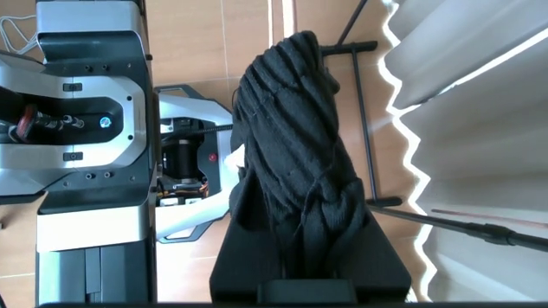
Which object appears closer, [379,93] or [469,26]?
[469,26]

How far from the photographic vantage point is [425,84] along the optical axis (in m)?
1.15

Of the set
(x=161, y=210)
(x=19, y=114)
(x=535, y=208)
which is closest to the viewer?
(x=19, y=114)

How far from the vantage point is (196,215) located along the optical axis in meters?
1.09

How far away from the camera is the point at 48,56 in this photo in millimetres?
433

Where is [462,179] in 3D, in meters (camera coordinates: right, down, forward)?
(0.698, 0.094, 1.023)

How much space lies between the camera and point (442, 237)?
1.20m

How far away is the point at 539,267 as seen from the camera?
72.4cm

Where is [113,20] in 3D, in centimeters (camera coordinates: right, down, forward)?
(-25.1, -21.0, 42.6)

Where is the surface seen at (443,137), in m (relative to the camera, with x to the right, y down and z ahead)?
(0.679, -0.068, 1.109)

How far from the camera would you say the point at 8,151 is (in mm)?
356

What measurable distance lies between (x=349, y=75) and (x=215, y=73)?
65.4 centimetres

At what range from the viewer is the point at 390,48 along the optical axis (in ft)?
4.48

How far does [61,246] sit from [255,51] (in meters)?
1.19

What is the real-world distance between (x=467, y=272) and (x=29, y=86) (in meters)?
1.39

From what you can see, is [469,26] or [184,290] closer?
[469,26]

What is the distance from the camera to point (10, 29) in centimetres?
133.3

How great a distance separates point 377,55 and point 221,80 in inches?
30.61

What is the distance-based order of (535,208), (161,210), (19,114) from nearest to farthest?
(19,114) < (535,208) < (161,210)

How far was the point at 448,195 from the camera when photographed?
1.10m

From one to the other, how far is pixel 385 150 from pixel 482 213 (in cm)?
49.0

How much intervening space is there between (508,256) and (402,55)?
90.0 cm

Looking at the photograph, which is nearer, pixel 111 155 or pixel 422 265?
pixel 111 155
